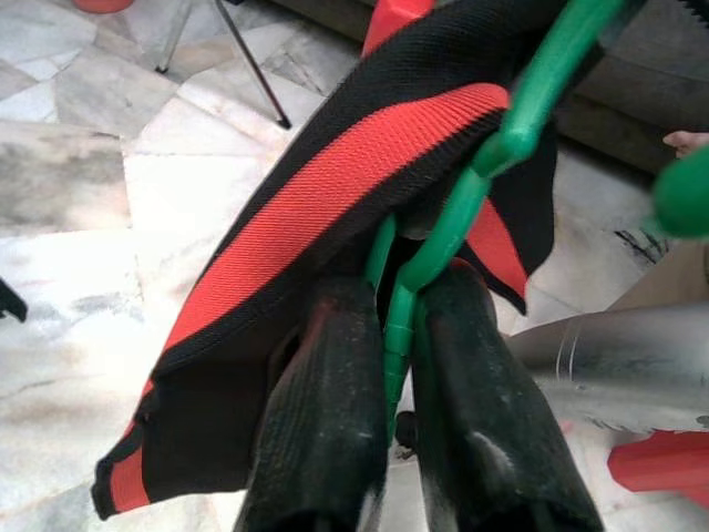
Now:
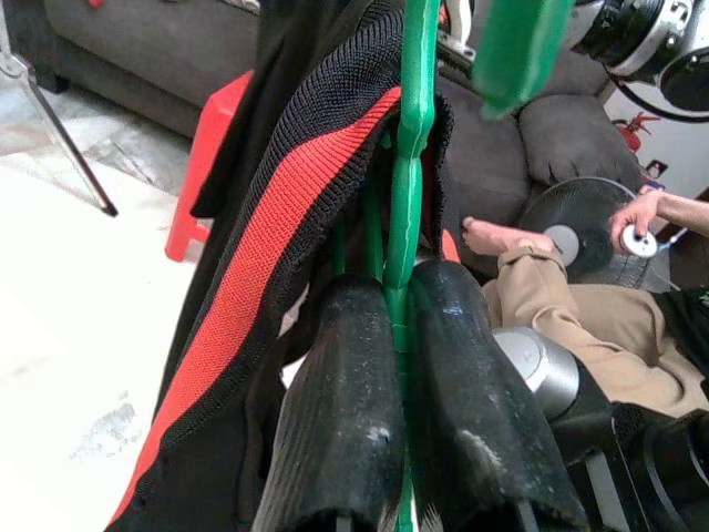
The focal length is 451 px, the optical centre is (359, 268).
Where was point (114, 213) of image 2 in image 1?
[288, 126]
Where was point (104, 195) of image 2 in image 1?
[279, 108]
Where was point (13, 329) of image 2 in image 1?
[212, 234]
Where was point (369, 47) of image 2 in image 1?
moved
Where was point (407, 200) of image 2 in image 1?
moved
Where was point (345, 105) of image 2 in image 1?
moved
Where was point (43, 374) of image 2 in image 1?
hidden
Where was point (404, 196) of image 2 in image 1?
moved
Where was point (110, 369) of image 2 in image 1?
hidden
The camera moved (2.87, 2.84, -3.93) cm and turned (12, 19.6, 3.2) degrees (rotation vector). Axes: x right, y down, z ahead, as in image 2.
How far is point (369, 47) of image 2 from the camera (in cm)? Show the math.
Same point in image 1: it moved, so can't triangulate
Depth by eye ≈ 8.7 cm
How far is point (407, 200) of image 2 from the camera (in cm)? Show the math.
Same point in image 1: it moved, so can't triangulate
Depth by eye ≈ 8.3 cm
